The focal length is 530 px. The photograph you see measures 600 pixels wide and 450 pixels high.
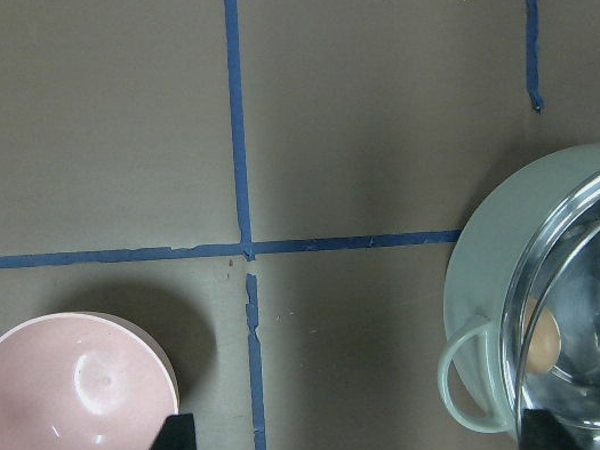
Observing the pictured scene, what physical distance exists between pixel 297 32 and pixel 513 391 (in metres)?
0.310

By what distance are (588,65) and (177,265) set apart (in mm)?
379

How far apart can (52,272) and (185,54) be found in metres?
0.210

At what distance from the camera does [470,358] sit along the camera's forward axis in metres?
0.346

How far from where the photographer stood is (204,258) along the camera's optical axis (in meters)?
0.443

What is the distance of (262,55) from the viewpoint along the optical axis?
43.1 centimetres

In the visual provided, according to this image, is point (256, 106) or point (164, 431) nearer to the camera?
point (164, 431)

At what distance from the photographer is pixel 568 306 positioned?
407 mm

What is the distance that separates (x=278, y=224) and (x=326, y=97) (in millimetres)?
111

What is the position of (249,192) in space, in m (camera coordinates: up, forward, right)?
(0.027, 0.439, -0.041)

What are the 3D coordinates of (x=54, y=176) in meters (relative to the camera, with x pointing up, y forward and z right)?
(0.039, 0.436, -0.200)

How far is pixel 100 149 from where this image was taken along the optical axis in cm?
43.5

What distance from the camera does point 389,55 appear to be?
43.1 cm

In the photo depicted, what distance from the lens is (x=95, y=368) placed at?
17.37 inches

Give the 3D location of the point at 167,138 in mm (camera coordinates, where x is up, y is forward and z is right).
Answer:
(70, 435, -108)

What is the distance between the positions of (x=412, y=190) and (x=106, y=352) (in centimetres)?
28.6

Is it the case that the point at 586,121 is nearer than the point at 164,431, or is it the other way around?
the point at 164,431

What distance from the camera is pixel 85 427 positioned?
1.452ft

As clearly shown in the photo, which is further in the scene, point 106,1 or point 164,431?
point 106,1

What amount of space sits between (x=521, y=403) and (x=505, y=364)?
0.026m

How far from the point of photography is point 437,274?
44.5 centimetres
